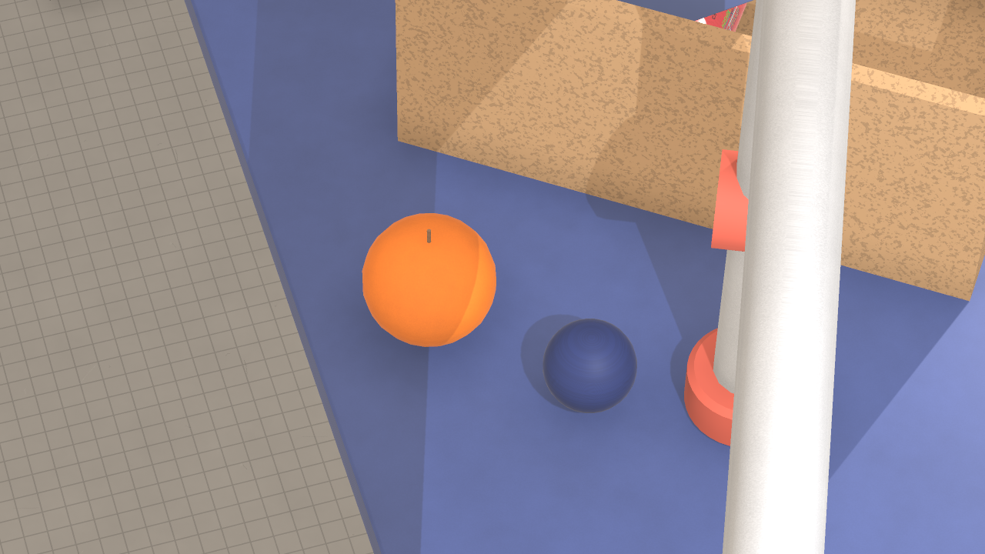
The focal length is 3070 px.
Can you tell if the surface at (453, 320) is closer to the camera than the surface at (146, 301)? Reply YES or NO.
YES.
Camera distance of the surface at (741, 168)?
The surface at (741, 168) sits about 1.68 metres away.
What distance separates the ball located at (589, 365) from the camera?
Its depth is about 1.81 metres.
What distance is there between the ball located at (589, 365) and the surface at (146, 301)?
1.13 metres or so.
Could you tell me how far apart the surface at (661, 137) and the surface at (388, 476) really are?
Roughly 0.27 metres.
Would the surface at (661, 137) be more than 3.1 metres from the camera in this shot? Reply YES or NO.
NO.
Please report the distance between the lens and the surface at (707, 174).
Somewhere near 1.90 metres.
Report the point-to-point distance between the surface at (649, 61) and the surface at (707, 174).
My estimate is 0.10 metres.
